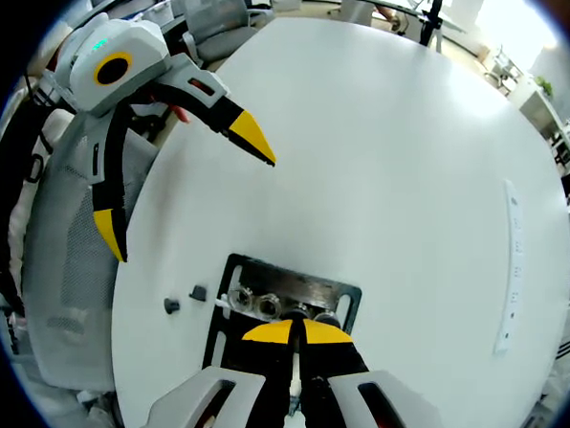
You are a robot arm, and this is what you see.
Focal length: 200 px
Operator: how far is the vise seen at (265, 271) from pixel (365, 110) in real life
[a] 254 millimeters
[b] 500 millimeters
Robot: [a] 254 millimeters
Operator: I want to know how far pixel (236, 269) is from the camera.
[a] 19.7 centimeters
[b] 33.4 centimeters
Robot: [a] 19.7 centimeters
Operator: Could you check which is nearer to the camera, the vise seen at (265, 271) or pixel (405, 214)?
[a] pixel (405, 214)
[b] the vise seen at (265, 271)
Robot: [b] the vise seen at (265, 271)
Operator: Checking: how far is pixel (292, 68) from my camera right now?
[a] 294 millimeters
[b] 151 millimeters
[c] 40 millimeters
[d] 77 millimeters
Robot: [a] 294 millimeters
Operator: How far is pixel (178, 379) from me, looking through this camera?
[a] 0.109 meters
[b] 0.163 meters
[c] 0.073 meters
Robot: [b] 0.163 meters
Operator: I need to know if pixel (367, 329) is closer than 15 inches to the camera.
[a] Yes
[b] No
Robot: [a] Yes
